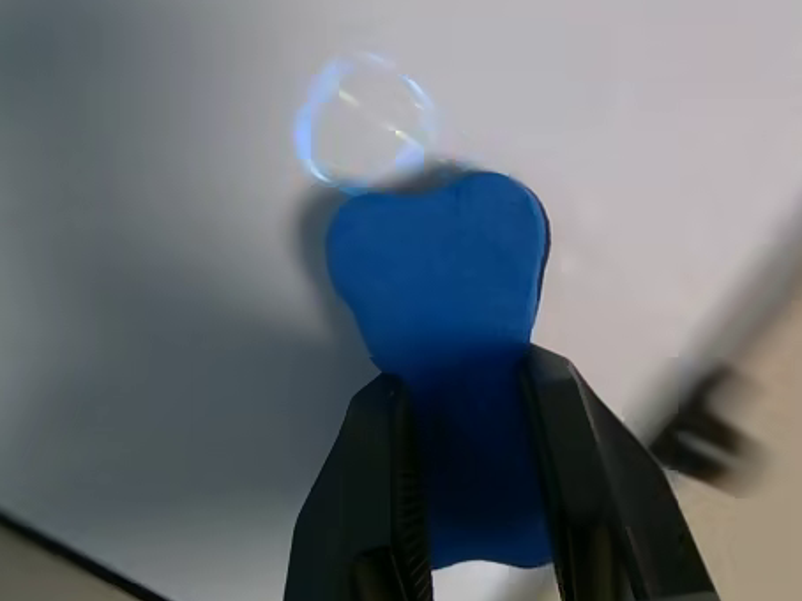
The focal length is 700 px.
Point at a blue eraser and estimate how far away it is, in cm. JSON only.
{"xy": [435, 271], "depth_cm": 12.6}
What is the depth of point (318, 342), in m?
0.154
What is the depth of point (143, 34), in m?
0.131
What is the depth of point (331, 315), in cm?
15.3
